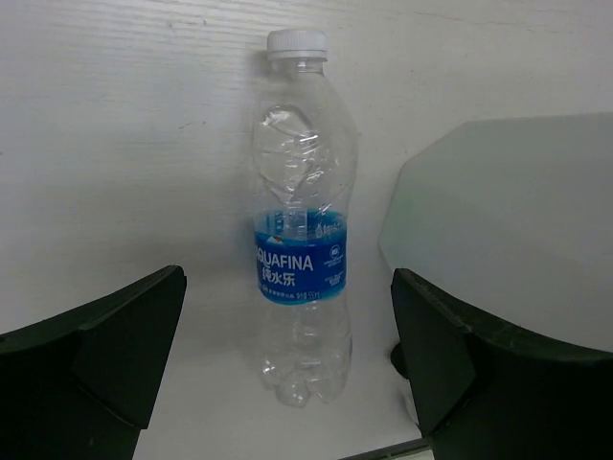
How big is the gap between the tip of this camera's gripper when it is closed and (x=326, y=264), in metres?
0.069

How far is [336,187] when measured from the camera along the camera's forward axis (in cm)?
21.5

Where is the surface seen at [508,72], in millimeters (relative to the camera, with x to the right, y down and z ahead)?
(155, -120, 277)

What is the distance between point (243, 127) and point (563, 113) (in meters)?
0.263

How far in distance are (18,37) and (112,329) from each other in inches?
7.12

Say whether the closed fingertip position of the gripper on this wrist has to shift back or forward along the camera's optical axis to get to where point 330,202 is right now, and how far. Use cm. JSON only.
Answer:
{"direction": "forward", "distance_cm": 6.3}

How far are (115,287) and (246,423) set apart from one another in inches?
6.34

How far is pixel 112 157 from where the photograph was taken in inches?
8.61

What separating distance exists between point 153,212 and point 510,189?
20.3 cm

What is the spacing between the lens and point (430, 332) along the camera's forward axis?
10.5cm

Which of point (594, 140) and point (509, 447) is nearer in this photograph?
point (509, 447)

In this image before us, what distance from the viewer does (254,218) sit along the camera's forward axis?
9.46 inches

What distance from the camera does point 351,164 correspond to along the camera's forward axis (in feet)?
0.758

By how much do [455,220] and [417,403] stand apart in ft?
0.398

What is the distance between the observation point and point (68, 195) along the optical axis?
0.218 meters

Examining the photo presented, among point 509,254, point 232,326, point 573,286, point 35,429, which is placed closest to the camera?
point 35,429

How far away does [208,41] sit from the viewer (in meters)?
0.214

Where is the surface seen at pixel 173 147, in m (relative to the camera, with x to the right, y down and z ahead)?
(-0.076, -0.052, 0.227)

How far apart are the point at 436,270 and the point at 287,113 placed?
13.4 centimetres

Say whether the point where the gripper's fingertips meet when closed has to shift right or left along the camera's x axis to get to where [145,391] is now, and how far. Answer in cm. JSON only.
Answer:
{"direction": "left", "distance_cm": 4.2}

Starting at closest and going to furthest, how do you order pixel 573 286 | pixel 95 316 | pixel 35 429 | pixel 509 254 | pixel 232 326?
pixel 35 429 → pixel 95 316 → pixel 573 286 → pixel 509 254 → pixel 232 326

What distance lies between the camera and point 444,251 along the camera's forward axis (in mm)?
216

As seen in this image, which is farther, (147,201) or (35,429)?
(147,201)

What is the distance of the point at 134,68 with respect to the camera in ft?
0.679

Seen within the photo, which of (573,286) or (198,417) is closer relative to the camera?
(573,286)

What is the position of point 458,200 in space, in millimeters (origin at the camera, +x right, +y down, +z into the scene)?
(91, -19, 214)

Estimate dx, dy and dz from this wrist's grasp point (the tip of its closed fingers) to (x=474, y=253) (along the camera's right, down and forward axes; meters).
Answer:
(0.095, -0.007, 0.043)
